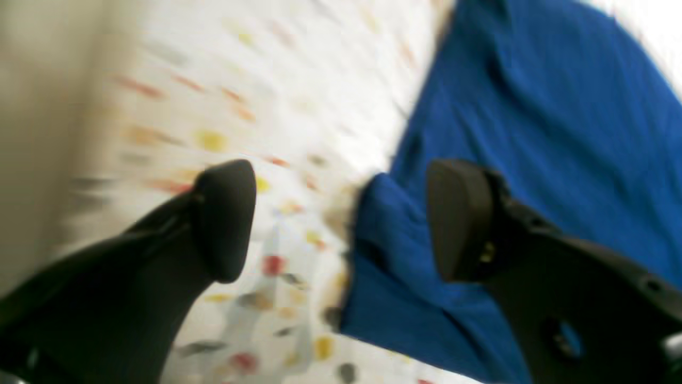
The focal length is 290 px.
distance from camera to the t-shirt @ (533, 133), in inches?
9 in.
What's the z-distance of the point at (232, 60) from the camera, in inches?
7 in.
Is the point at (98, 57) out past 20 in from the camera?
No.
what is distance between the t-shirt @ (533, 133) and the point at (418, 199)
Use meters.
0.12 m.
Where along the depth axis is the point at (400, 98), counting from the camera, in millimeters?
210 mm.
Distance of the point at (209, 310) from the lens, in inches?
7 in.
